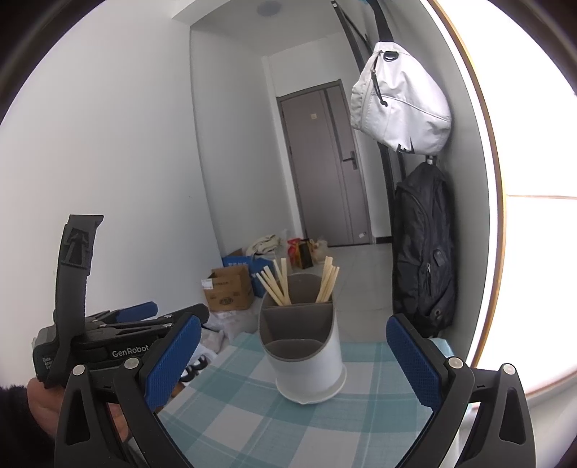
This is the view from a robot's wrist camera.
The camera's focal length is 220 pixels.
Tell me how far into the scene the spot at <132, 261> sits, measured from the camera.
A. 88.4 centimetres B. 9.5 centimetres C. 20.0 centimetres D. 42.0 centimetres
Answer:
A
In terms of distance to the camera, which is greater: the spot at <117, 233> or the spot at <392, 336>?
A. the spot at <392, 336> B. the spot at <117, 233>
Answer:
B
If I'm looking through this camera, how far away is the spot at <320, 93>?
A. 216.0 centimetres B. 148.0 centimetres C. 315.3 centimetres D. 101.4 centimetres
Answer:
A
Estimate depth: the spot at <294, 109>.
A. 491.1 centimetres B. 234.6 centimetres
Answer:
B
